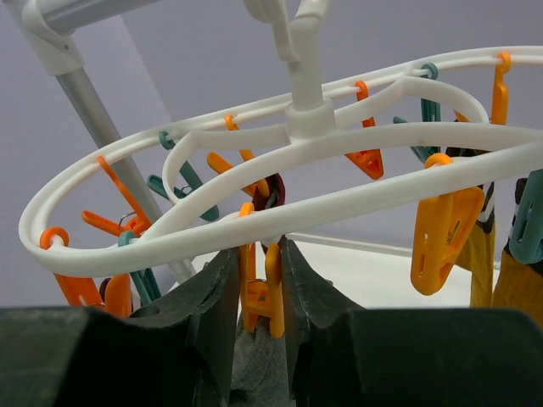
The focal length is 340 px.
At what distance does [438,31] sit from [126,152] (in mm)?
384

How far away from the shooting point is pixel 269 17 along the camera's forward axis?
129mm

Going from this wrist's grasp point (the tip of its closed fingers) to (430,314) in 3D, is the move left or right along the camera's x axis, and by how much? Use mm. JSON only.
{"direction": "right", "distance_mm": 21}

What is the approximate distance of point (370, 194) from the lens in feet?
0.372

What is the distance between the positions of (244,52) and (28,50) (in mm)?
307

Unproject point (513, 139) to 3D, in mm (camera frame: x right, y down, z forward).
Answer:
(93, -26, 128)

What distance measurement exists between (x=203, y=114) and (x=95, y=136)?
1.283 feet

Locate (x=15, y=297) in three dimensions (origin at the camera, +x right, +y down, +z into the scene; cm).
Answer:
(-37.3, 13.2, 48.0)

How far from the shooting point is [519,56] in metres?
0.188

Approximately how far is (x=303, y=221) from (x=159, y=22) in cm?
57.8

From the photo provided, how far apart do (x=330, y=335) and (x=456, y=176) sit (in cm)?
9.1

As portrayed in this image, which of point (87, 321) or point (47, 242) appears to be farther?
point (47, 242)

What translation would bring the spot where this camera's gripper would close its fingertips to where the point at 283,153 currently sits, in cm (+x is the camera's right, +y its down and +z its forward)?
(1.0, -4.4, 1.0)

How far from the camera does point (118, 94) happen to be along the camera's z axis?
59.2 cm

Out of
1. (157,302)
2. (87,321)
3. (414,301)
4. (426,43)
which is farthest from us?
(414,301)

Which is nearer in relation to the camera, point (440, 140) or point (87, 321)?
point (87, 321)

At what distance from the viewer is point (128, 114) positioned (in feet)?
2.013

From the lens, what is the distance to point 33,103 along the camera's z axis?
479 mm

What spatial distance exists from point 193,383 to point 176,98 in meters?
0.645

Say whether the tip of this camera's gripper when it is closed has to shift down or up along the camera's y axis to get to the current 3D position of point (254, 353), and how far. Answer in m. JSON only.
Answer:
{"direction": "down", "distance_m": 0.050}

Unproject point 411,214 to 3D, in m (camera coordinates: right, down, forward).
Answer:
(0.248, 0.015, 0.602)

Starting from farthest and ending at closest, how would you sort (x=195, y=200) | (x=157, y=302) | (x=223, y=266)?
(x=195, y=200) > (x=223, y=266) > (x=157, y=302)

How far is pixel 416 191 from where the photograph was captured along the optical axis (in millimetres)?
112

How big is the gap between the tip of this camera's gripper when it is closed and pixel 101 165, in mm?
122

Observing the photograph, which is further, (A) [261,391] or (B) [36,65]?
(B) [36,65]

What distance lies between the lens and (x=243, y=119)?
216 mm

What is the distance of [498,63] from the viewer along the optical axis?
0.190 metres
